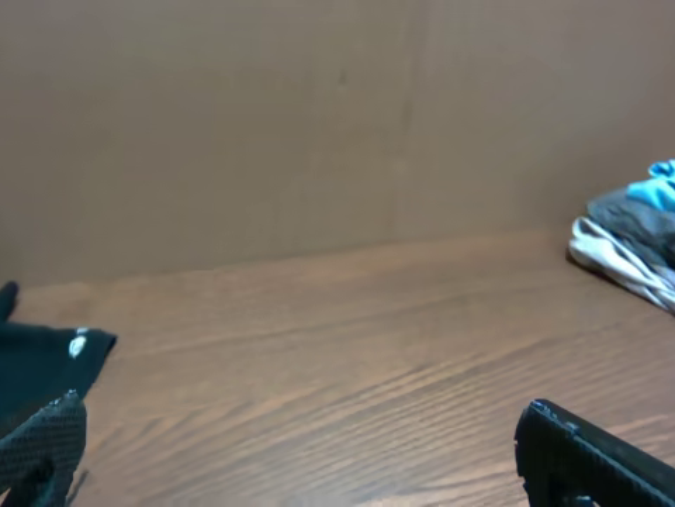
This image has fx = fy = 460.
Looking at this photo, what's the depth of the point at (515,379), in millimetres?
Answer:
About 469 millimetres from the camera.
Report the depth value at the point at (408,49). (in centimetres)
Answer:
That's 56.3 centimetres.
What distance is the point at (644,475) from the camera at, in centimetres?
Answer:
It's roughly 6.6 centimetres from the lens.
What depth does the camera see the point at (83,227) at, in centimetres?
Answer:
The camera is 52.0 centimetres from the point at (83,227).
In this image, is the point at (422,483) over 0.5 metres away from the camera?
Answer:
No.
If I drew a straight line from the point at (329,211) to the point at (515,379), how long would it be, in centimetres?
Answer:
roughly 31.6 centimetres
